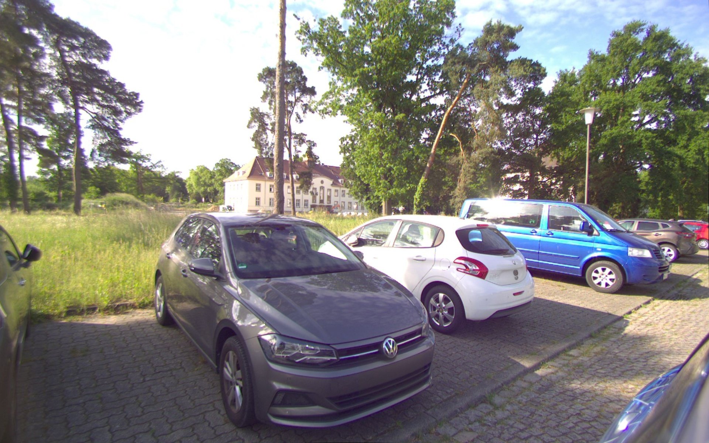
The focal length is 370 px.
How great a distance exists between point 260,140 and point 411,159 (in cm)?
2185

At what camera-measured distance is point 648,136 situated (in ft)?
141

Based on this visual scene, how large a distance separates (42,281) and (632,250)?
1046 cm

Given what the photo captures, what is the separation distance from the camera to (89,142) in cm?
3910

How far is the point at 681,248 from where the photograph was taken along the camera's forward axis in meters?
13.7

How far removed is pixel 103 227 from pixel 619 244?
1227 centimetres

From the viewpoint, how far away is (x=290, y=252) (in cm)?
457

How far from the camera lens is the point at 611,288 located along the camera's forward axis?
7.77 meters

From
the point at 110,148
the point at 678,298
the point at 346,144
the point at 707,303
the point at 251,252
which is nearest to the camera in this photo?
the point at 251,252

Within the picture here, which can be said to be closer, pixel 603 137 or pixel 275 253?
pixel 275 253

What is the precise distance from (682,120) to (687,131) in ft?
8.25

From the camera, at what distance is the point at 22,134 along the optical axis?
38.8 meters

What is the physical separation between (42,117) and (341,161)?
44.9 metres

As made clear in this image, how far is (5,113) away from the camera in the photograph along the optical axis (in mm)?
41294

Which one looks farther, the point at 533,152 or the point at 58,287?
the point at 533,152

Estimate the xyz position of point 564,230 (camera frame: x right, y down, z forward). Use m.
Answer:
(4.97, 0.30, 8.50)

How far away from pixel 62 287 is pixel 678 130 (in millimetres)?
60803

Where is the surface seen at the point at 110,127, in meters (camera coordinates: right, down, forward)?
(-25.45, -9.17, 38.96)

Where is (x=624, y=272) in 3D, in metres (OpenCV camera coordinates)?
(5.74, 1.11, 7.64)

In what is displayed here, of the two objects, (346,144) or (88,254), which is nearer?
(88,254)

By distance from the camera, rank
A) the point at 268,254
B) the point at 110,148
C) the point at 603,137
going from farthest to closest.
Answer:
1. the point at 603,137
2. the point at 110,148
3. the point at 268,254

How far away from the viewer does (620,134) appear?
150 feet

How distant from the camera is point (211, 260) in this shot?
10.3 feet
